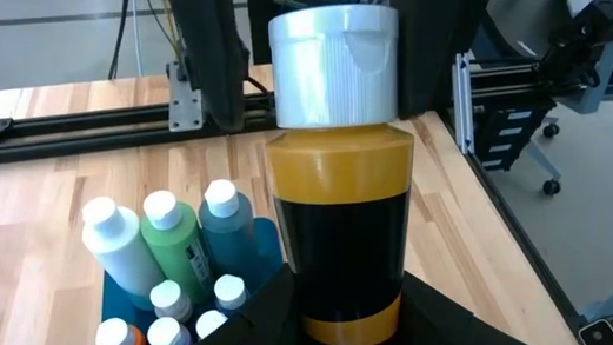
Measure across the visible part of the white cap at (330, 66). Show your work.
Physical span ≈ 2.6 cm
Edge pixels: (273, 68), (395, 64)
Apparent span = √((395 - 273)² + (68 - 64)²) = 122 px
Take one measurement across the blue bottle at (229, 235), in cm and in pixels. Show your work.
Physical span ≈ 4.4 cm
Edge pixels: (206, 240), (253, 232)
Apparent span = √((253 - 206)² + (240 - 232)²) = 48 px
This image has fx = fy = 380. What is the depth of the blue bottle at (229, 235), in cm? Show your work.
Distance = focal length × physical span / apparent span = 380 × 4.4 / 48 = 34.8 cm
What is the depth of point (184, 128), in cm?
60.1
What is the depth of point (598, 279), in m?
1.34
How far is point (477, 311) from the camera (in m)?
0.46
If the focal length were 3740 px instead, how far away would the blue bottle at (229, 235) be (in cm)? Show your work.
Distance = focal length × physical span / apparent span = 3740 × 4.4 / 48 = 342.8 cm
